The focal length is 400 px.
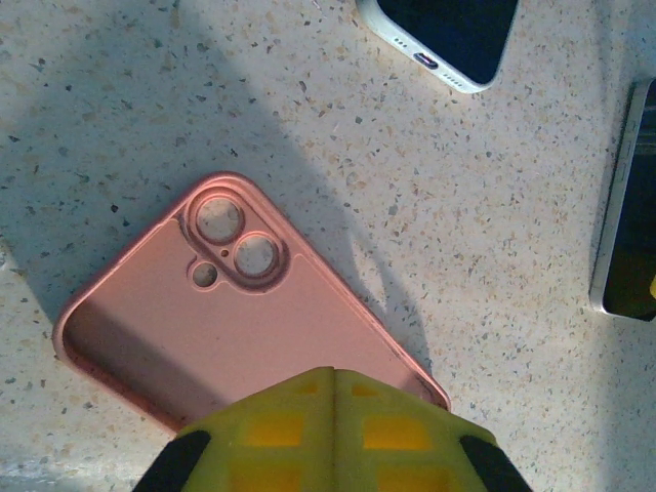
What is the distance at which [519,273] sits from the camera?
0.21m

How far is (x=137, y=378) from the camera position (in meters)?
0.12

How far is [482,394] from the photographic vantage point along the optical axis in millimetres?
202

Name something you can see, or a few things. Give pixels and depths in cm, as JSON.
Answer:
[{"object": "pink phone case", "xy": [236, 318], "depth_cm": 13.8}, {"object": "white-edged phone", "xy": [451, 36], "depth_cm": 16.2}]

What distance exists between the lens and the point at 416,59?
16.4 centimetres

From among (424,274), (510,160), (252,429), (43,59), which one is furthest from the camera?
(510,160)

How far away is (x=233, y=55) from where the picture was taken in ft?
0.43

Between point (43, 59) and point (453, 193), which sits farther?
point (453, 193)

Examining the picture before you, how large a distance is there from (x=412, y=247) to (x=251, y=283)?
73mm

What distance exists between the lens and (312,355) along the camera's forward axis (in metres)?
0.15

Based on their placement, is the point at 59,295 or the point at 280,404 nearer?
the point at 280,404

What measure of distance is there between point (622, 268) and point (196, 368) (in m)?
0.25

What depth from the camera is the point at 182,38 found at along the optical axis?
0.408 ft

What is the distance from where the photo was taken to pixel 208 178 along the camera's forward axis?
4.66 inches

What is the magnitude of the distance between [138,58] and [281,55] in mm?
47

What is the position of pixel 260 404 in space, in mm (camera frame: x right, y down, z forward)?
(-12, 29, 73)

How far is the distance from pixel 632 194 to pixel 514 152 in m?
0.10

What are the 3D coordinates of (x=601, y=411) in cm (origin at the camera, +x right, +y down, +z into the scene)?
(17.8, 10.8, 25.8)
